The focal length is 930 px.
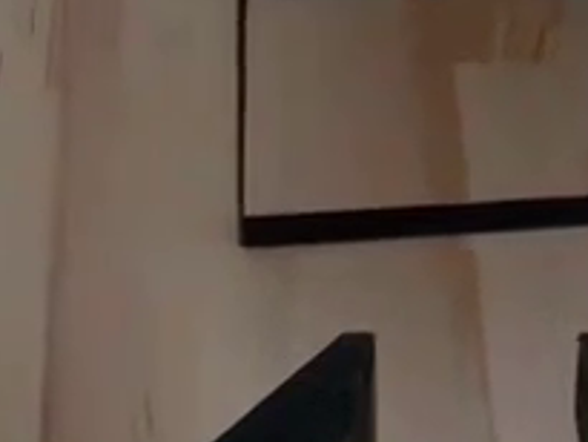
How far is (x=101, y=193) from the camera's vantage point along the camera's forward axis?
317 mm

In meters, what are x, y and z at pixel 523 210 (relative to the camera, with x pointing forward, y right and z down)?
(0.323, 0.082, -0.004)

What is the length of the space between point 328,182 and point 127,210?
0.222ft

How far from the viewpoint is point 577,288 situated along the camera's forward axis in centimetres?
31.5

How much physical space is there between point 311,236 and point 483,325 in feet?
0.214

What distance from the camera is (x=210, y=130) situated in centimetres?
32.8

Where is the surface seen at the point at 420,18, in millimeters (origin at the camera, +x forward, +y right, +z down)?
(351, 49, -77)

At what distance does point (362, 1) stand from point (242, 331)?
0.136 metres

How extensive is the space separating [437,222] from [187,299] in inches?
3.47

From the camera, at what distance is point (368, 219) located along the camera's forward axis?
31.7 cm

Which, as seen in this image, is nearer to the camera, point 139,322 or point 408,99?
point 139,322

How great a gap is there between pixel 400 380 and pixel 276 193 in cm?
7.6

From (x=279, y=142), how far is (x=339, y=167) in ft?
0.075

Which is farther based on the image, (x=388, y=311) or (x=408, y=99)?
(x=408, y=99)

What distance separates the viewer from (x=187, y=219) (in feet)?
1.035

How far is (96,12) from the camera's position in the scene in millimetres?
342

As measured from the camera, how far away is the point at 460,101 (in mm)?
340

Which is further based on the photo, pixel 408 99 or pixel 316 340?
pixel 408 99

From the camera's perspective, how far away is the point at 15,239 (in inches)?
12.18

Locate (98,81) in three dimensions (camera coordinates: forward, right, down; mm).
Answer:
(332, -66, -48)

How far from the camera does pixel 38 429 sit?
0.288m
